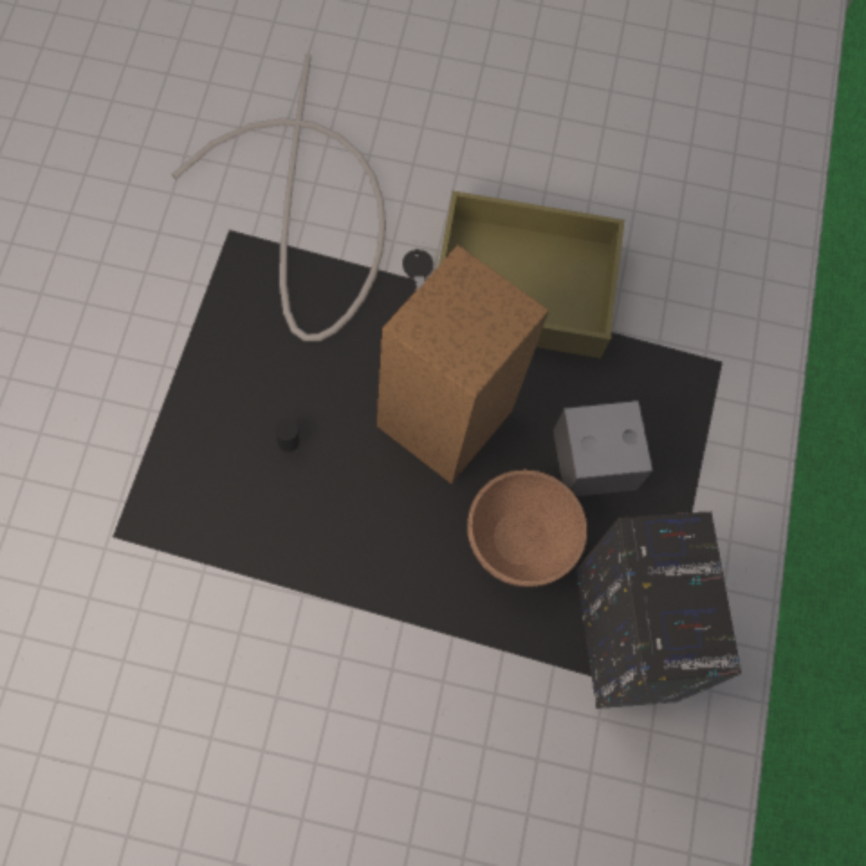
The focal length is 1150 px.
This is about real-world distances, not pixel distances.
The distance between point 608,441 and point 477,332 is 0.19 metres.
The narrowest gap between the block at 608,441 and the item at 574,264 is 0.06 metres.
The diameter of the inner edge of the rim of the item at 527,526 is 0.09 metres.
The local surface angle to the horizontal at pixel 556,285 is 0 deg.
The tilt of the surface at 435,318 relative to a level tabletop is 0 deg.
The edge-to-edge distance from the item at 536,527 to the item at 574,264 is 0.13 metres.
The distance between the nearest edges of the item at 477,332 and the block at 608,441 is 0.04 metres.
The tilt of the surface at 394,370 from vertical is 0 deg.
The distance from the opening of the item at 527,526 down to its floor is 0.04 metres.
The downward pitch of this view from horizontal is 70 deg.
